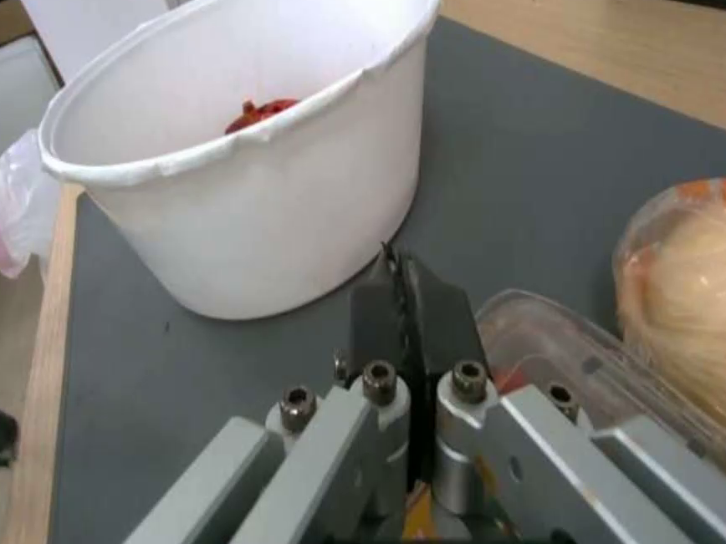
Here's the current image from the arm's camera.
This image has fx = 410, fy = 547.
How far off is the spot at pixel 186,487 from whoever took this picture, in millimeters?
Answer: It's 66 mm away.
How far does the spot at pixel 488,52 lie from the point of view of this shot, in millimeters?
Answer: I'd estimate 383 mm.
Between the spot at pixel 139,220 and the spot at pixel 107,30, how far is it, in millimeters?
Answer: 850 mm
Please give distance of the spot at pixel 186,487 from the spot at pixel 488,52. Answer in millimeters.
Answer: 394 mm
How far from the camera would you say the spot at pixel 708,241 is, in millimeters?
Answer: About 141 mm from the camera.
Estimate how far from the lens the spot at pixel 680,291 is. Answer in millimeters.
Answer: Maybe 143 mm.
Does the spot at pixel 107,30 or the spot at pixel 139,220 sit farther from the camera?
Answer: It's the spot at pixel 107,30.
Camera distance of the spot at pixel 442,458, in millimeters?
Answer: It's roughly 93 mm from the lens.
